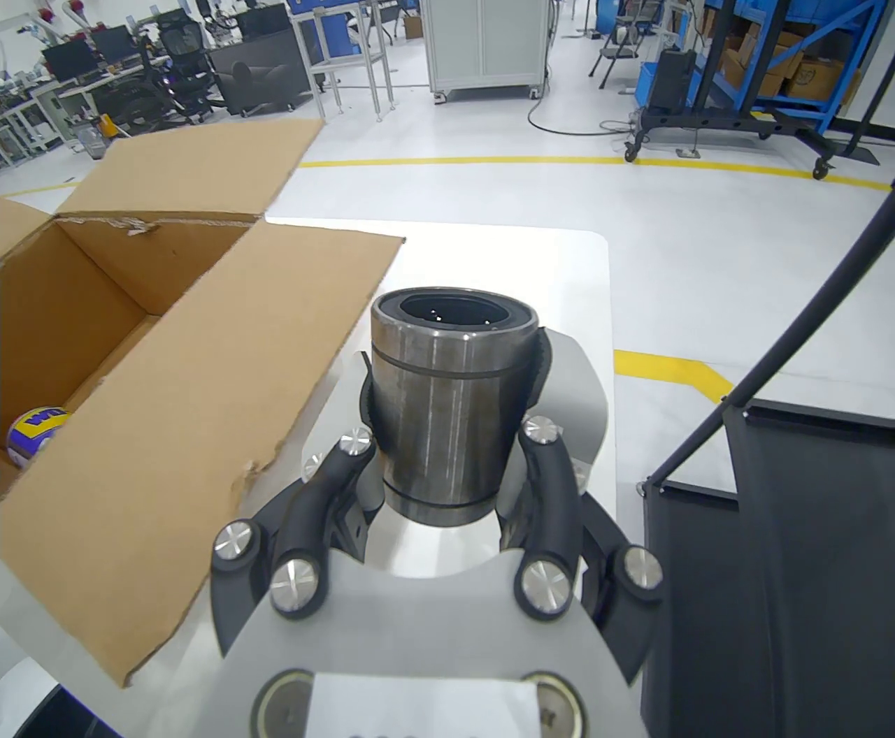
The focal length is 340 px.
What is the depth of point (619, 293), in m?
1.210
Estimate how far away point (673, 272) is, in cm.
123.5
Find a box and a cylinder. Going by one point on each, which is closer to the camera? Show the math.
Box: pixel (184, 323), depth ≈ 18.3 cm
Cylinder: pixel (452, 354), depth ≈ 8.2 cm
Depths: 8.2 < 18.3
Closer: cylinder
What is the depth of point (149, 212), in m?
0.276
